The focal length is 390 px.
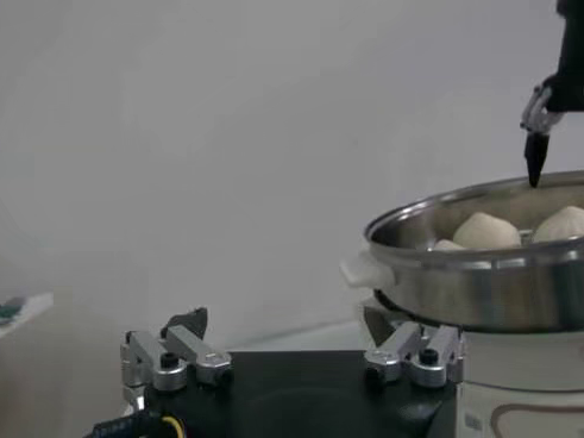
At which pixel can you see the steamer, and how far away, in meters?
[513, 286], 0.313 meters

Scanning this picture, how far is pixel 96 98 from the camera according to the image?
0.667 m

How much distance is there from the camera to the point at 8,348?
2.435 ft

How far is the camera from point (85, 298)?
0.731 meters

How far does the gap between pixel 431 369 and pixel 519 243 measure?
39.3 cm

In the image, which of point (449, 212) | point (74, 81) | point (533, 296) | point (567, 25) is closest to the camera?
point (533, 296)

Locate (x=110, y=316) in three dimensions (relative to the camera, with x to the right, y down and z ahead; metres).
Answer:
(-0.358, 0.190, 0.741)

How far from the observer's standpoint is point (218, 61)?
0.668 meters

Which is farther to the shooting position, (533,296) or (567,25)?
(567,25)

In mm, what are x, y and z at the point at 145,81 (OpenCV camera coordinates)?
(-256, -240, 667)

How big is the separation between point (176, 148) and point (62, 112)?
0.212 metres

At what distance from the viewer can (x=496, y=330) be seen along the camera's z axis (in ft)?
1.080

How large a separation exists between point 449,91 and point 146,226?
589 millimetres

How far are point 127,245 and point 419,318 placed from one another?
548 millimetres

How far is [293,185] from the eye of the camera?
0.710 metres

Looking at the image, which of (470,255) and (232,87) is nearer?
(470,255)

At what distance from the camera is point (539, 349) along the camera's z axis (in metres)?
0.320

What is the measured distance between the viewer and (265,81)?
677 mm
